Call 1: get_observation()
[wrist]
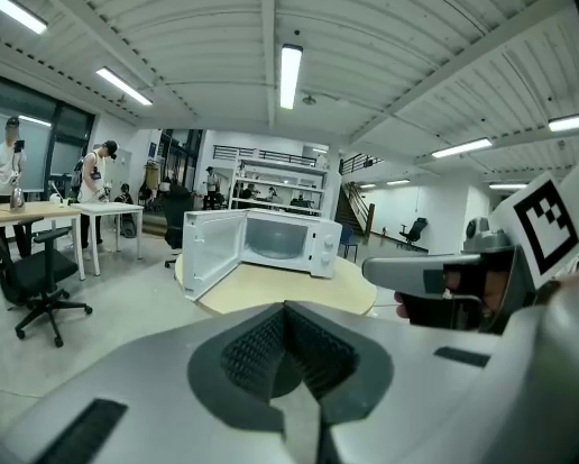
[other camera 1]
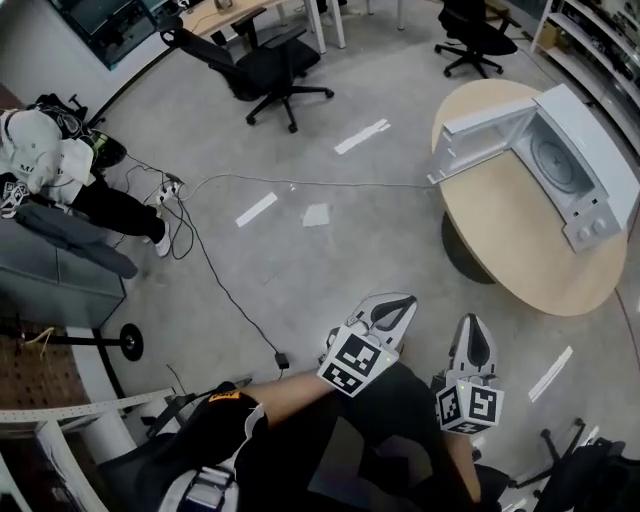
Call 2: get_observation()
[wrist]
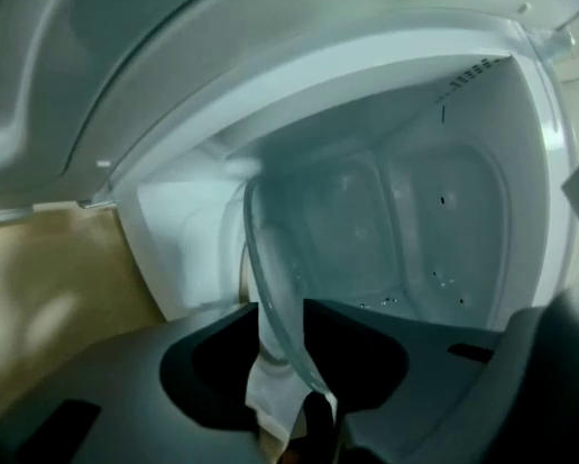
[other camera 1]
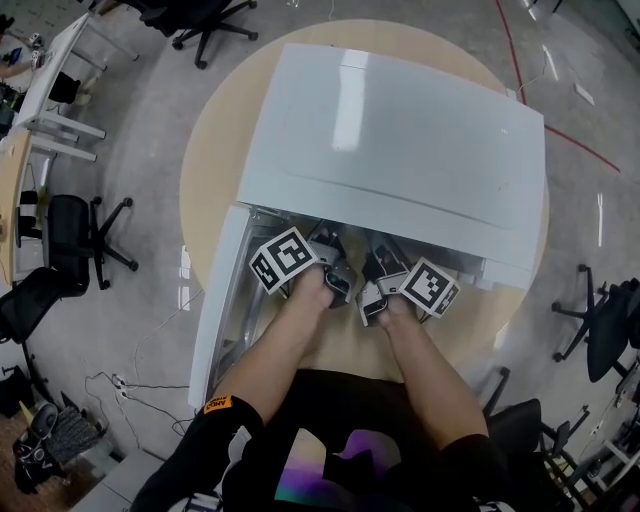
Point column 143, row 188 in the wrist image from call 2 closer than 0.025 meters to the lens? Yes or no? no
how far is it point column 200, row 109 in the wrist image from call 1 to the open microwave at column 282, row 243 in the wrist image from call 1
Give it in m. 3.89
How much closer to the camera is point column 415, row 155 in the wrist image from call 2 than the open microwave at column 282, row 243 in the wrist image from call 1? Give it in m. 0.83
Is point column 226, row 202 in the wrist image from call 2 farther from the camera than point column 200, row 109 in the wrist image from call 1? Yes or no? no
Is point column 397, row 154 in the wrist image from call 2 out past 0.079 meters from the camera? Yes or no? yes
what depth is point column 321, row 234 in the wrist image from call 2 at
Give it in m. 0.30
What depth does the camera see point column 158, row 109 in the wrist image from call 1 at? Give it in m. 2.56
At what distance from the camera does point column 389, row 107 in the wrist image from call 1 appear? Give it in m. 2.15
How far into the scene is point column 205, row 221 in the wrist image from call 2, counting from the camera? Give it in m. 0.11
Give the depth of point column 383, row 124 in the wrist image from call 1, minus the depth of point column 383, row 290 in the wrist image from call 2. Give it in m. 2.21
